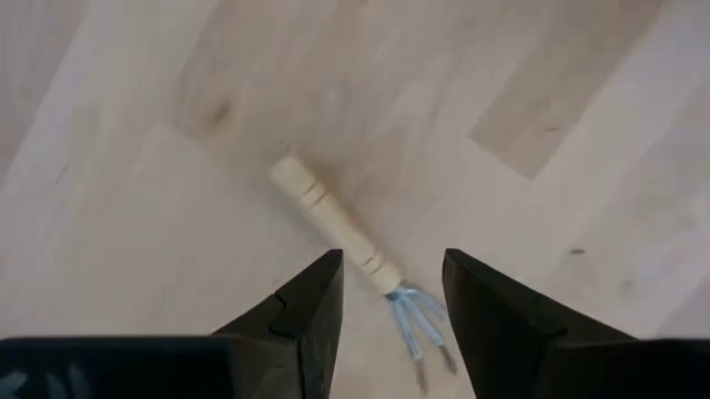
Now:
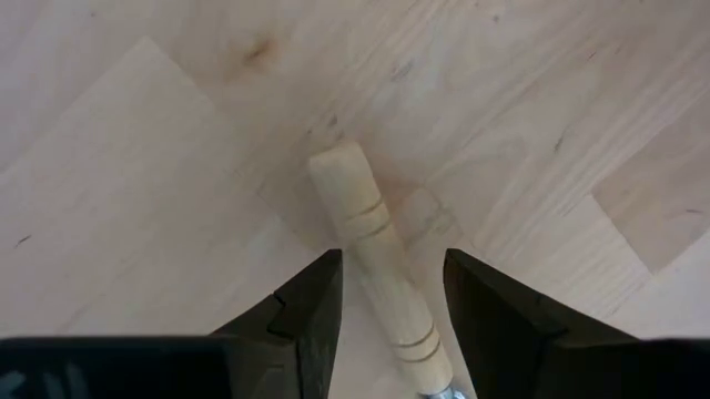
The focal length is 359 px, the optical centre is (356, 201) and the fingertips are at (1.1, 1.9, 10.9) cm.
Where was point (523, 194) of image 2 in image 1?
[419, 150]
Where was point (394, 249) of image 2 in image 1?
[337, 212]
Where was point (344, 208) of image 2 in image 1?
[294, 193]
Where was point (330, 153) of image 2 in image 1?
[280, 163]
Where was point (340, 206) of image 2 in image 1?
[292, 192]
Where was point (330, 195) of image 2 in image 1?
[287, 187]
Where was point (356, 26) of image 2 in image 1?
[283, 71]
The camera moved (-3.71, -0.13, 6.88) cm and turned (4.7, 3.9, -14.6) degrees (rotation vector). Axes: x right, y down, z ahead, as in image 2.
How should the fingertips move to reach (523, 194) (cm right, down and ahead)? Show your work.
Match in image 1: (419, 150)
Lens distortion: small
With the camera's turn undone = (419, 150) rotated by (-4.7, -3.9, 14.6) degrees = (401, 194)
Disparity in x = 401 − 523 = -122 px
Pixels from centre = 401 − 356 = 45 px
Depth = (focal length × move right − pixels from centre × move ahead) / disparity = (359 × (-3.71) − 45 × 6.88) / (-122) = (-1331.89 − 309.6) / (-122) = -1641.49 / (-122) = 13.5 cm
Right of the camera = (x − centre x) × depth / focal length = (523 − 356) × 13.5 / 359 = 6.3 cm
Down from the camera = (y − centre y) × depth / focal length = (194 − 201) × 13.5 / 359 = -0.3 cm
Offset = (right, down, depth) − fingertips = (6.3, -0.3, 13.5) − (1.1, 1.9, 10.9) = (5.2, -2.2, 2.6) cm
Would closing now pinch that exact spot? no
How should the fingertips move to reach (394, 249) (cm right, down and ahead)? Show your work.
Match in image 1: (337, 212)
Lens distortion: small
With the camera's turn undone = (337, 212) rotated by (-4.7, -3.9, 14.6) degrees = (307, 233)
Disparity in x = 307 − 394 = -87 px
Pixels from centre = 307 − 356 = -49 px
Depth = (focal length × move right − pixels from centre × move ahead) / disparity = (359 × (-3.71) − (-49) × 6.88) / (-87) = (-1331.89 − (-337.12)) / (-87) = -994.77 / (-87) = 11.4 cm
Right of the camera = (x − centre x) × depth / focal length = (394 − 356) × 11.4 / 359 = 1.2 cm
Down from the camera = (y − centre y) × depth / focal length = (249 − 201) × 11.4 / 359 = 1.5 cm
Offset = (right, down, depth) − fingertips = (1.2, 1.5, 11.4) − (1.1, 1.9, 10.9) = (0.1, -0.4, 0.5) cm
Would closing now pinch that exact spot? maybe
